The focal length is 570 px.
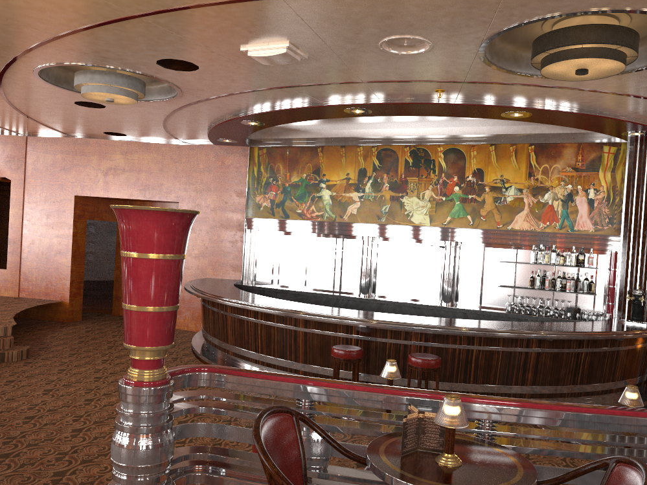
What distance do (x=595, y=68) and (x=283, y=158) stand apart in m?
6.51

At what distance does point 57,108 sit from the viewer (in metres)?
8.52

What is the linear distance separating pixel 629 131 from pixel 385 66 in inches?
151

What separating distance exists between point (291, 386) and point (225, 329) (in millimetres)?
5532

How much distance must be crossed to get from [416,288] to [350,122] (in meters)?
2.95

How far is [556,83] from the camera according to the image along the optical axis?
18.7ft

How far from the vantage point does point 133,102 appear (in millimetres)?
7010

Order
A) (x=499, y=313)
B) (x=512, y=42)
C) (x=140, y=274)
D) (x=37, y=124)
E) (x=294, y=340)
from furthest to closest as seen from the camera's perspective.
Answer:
(x=37, y=124)
(x=499, y=313)
(x=294, y=340)
(x=512, y=42)
(x=140, y=274)

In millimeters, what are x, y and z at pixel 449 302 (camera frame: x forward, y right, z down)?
(9195, 2013, 955)

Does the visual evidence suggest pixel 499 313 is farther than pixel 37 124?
No

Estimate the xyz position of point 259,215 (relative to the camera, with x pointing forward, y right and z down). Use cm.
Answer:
(1068, -119, -50)

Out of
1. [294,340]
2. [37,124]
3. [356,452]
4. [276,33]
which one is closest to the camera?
[356,452]

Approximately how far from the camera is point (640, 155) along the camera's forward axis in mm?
7960

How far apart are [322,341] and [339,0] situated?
13.3 ft

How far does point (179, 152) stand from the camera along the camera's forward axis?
36.4 ft

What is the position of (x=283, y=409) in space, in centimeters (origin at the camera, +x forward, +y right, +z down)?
(247, -17, 72)

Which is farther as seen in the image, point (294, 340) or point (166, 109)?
point (166, 109)

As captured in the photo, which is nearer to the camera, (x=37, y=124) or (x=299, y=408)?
(x=299, y=408)

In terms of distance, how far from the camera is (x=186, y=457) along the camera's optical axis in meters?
2.75

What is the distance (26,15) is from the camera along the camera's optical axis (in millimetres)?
4712

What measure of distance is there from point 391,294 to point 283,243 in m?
2.27

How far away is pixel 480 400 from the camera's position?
99.8 inches

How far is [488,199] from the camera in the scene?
8.96 m
